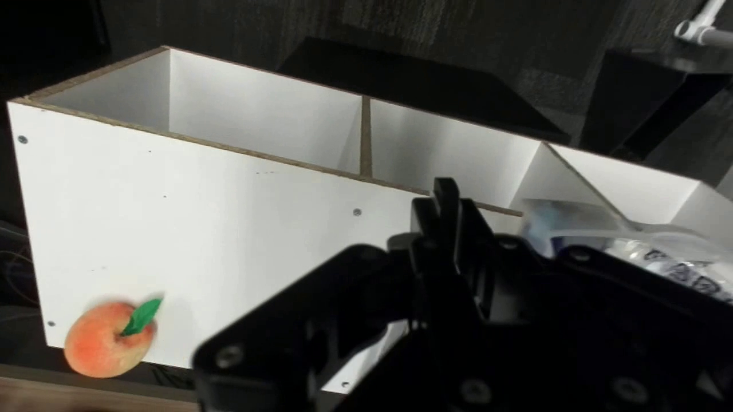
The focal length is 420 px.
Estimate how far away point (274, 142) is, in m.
0.677
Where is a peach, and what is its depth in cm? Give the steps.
Pixel: (103, 353)
Edges: (81, 317), (134, 366)
Size in pixels = √((134 − 81)² + (366 − 317)²) = 72 px
Real size ≈ 7.0 cm
Distance = focal length × real size ÷ size in pixels = 420 × 7.0 ÷ 72 = 40.8 cm
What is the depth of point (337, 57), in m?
0.894
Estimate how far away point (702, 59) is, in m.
1.084
